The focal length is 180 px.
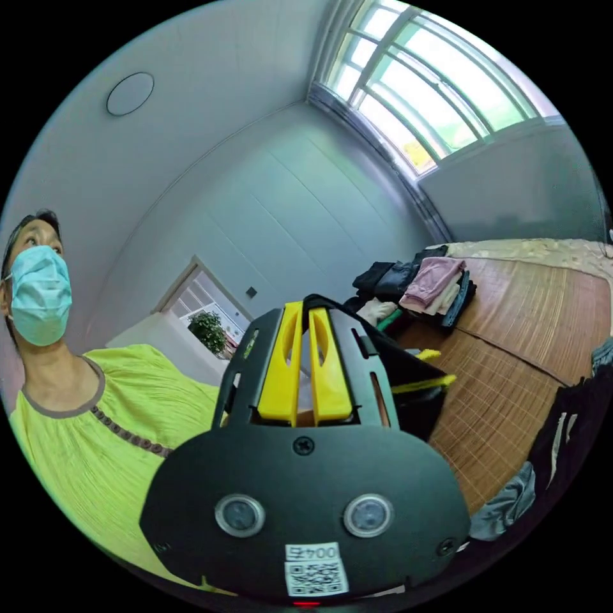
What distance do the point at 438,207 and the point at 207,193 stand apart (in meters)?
2.562

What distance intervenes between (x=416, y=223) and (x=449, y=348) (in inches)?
73.64

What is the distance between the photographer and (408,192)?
161.9cm

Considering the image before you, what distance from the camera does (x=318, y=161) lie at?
1584 mm

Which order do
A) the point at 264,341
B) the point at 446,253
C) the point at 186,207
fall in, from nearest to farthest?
the point at 264,341, the point at 446,253, the point at 186,207

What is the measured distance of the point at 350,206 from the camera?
5.674 ft

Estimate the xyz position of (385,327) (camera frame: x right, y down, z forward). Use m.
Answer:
(0.418, 0.092, 0.909)

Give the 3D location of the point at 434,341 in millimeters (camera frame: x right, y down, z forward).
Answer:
(596, 146, 716)

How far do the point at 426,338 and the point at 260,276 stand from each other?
5.031 ft

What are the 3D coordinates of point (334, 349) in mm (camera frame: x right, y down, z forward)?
(12, 18, 83)

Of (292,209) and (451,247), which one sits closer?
(451,247)

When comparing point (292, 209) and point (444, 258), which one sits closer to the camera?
point (444, 258)

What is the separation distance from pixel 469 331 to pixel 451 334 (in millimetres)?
89

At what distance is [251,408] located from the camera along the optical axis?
60 mm

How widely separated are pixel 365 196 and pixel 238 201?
138.7cm

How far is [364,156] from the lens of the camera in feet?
5.254

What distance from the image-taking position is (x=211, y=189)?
1.524 meters

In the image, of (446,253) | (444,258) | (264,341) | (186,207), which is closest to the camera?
(264,341)

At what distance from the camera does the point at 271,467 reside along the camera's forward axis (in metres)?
0.039

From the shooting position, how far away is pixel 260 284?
1.773 meters

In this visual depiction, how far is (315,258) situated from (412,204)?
139.4cm

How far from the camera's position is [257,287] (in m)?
1.773

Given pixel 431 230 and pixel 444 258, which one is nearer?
pixel 444 258
